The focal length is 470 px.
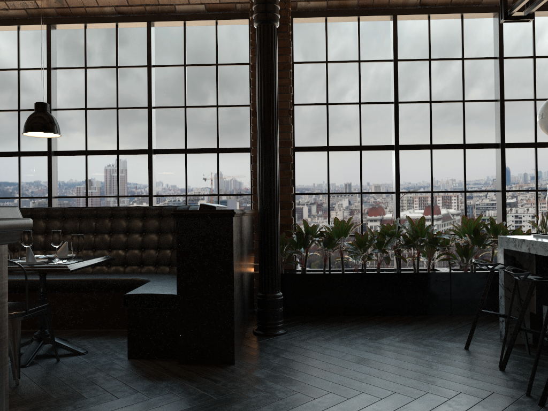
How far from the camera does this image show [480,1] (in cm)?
553

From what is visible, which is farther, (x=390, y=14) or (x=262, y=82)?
(x=390, y=14)

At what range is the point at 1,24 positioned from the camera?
5.76 metres

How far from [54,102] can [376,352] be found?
15.5 feet

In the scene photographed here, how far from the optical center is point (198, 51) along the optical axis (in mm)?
5760

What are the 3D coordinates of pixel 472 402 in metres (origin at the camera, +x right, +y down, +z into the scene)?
(1.17, 1.16, 2.79)

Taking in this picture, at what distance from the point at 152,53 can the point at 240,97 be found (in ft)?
3.92

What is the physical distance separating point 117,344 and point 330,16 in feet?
14.0

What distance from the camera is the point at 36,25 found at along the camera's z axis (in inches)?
227

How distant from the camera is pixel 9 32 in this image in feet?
19.2

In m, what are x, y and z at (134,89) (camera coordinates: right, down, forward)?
(-1.71, -1.42, 5.78)

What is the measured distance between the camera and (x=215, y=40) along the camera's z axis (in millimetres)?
5743

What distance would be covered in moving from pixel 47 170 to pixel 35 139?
1.44 feet

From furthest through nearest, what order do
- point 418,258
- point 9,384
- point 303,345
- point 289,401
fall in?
point 418,258 → point 303,345 → point 9,384 → point 289,401

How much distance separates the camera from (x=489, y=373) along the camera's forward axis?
3260mm

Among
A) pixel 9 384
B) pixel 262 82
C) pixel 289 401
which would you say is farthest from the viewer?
pixel 262 82

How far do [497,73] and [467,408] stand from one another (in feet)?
13.9

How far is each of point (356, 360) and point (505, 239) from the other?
1.61 metres

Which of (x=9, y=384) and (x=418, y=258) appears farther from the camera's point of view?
(x=418, y=258)

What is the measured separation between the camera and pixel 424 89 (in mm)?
5659

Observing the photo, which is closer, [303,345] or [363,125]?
[303,345]

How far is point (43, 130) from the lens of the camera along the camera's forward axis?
3756 mm

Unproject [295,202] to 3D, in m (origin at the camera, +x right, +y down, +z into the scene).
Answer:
(0.25, -0.04, 5.62)
